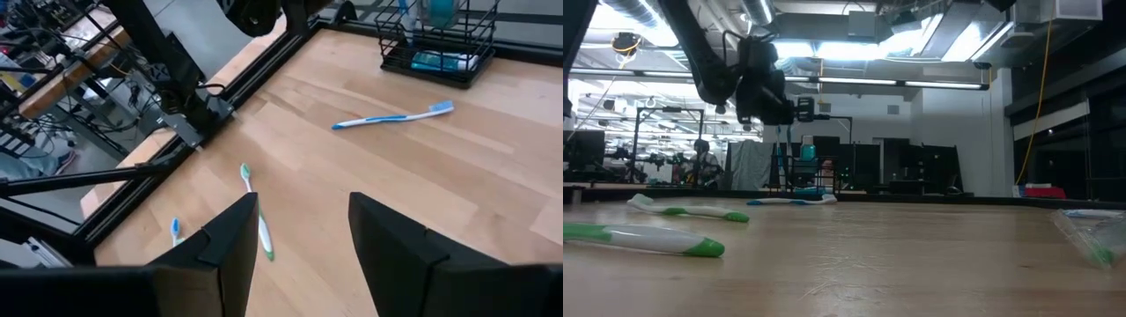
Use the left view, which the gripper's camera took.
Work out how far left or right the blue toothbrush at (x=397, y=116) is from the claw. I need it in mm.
About 176 mm to the right.

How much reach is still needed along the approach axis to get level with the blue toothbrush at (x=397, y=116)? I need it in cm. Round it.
Approx. 35 cm.

